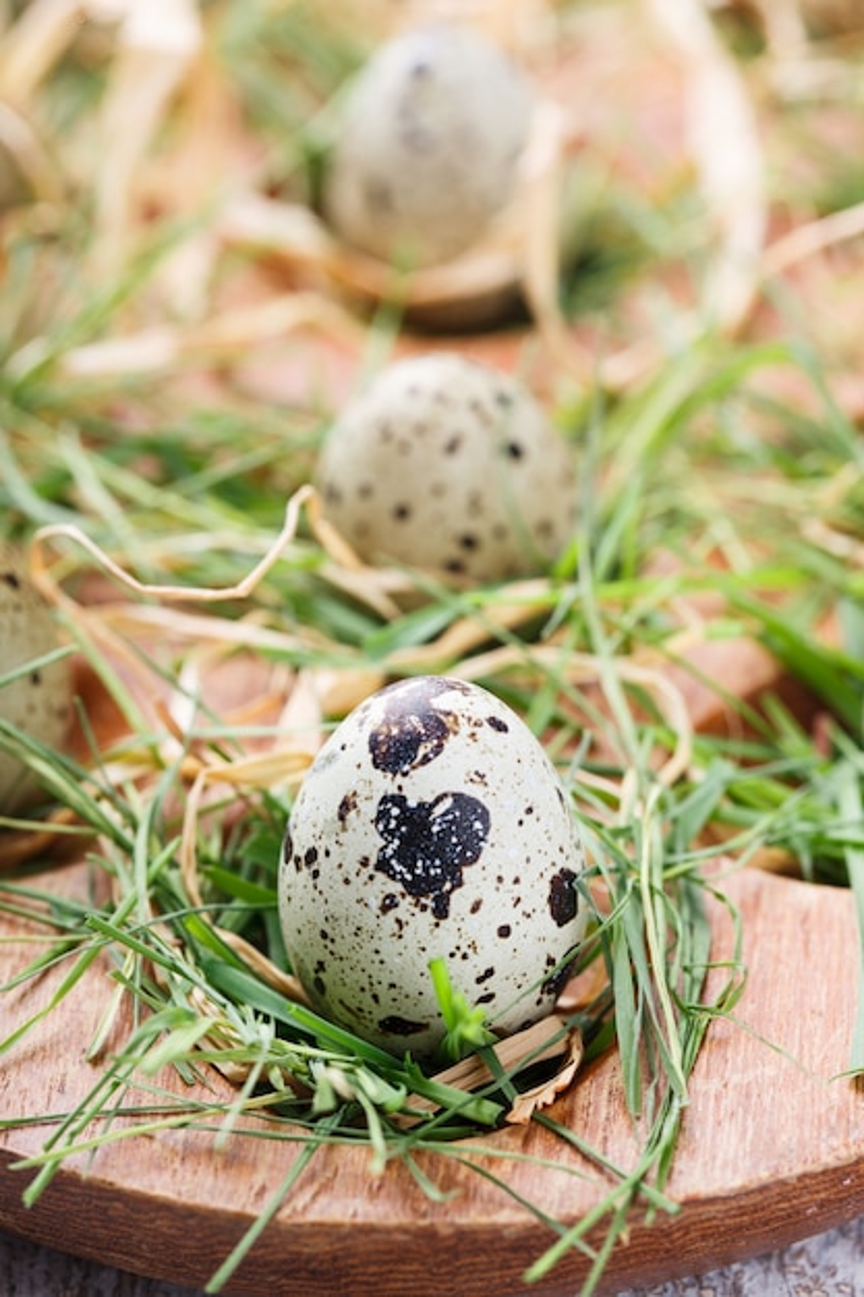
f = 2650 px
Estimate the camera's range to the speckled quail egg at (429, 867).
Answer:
22.1 cm.
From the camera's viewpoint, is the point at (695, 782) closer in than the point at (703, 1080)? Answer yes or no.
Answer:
No.
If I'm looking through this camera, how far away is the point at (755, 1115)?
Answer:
22.3 cm.
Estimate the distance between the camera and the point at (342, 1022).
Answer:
23.2 cm.
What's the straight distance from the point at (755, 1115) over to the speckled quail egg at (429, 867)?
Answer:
3.5 cm.
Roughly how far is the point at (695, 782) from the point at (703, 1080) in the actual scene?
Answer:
4.6 cm.
